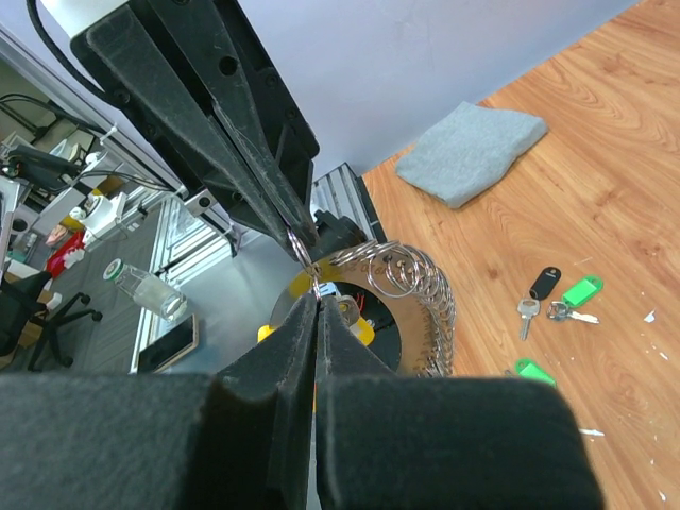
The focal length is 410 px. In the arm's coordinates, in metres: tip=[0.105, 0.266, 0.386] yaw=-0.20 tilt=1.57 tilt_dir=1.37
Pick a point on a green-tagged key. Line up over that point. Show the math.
Green-tagged key: at (591, 284)
Going straight down, the gripper lands at: (523, 491)
Gap right in the picture: about 0.133 m
Gap up in the picture: about 0.196 m
Picture right, in the arm's axes = (cos(yaw), sin(yaw)) = (cos(-0.20), sin(-0.20)) = (0.980, -0.199)
Picture up, in the arm's axes = (-sin(yaw), cos(yaw)) = (0.199, 0.980)
Move = gap right * picture right + gap up * picture up = 0.133 * (0.980, -0.199) + 0.196 * (0.199, 0.980) = (0.169, 0.166) m
Target = tip + move = (0.105, 0.266) + (0.169, 0.166) = (0.274, 0.432) m
Length of the move = sqrt(0.169^2 + 0.166^2) = 0.237 m
Lined up already (within 0.02 m)? 0.237 >= 0.02, so no
